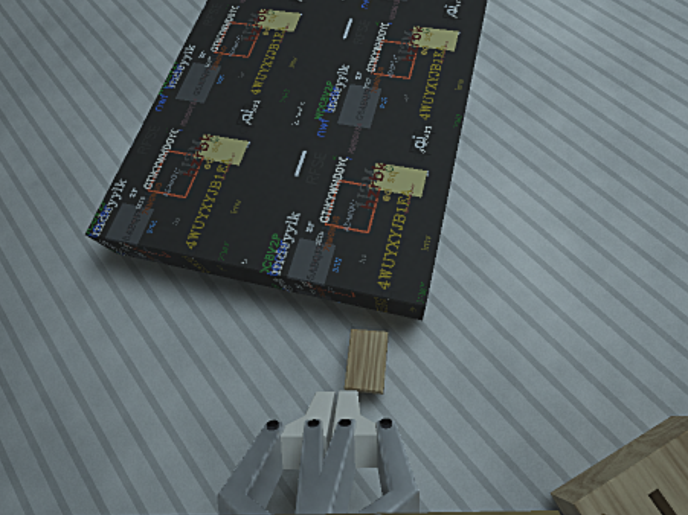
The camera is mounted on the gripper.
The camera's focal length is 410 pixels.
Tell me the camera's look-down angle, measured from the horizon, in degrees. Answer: 67 deg
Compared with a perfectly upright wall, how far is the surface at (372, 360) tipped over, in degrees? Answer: 90 deg
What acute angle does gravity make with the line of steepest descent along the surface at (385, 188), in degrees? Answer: 90 deg
